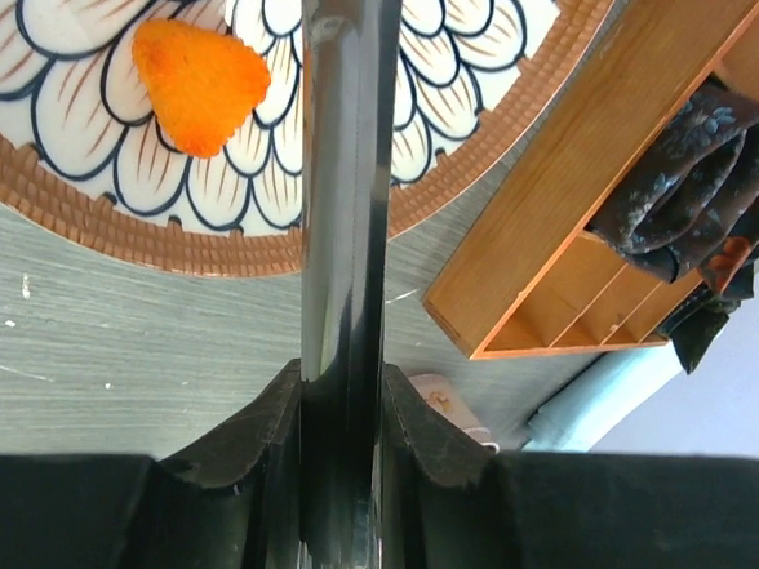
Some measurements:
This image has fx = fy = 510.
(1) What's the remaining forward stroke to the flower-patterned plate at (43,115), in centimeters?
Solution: 3.1 cm
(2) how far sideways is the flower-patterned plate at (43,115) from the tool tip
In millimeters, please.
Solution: 71 mm to the left
